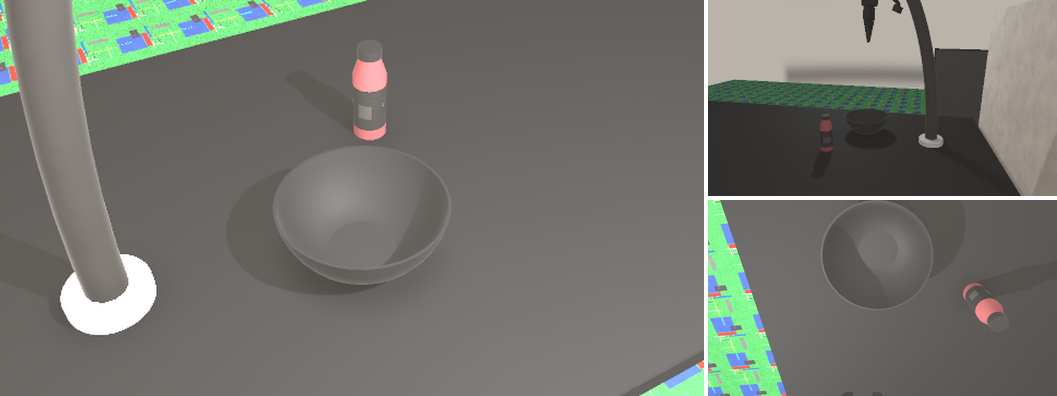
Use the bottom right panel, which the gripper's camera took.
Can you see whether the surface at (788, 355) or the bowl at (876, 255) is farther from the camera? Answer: The surface at (788, 355).
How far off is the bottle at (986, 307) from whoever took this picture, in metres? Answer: 0.409 m.
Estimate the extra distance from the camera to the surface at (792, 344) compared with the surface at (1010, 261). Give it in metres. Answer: 0.081 m.
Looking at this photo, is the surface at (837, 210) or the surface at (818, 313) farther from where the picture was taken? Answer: The surface at (818, 313).
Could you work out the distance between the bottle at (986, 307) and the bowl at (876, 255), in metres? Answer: 0.212 m.
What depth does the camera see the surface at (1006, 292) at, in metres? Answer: 0.501 m.
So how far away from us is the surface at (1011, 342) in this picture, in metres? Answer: 0.549 m.
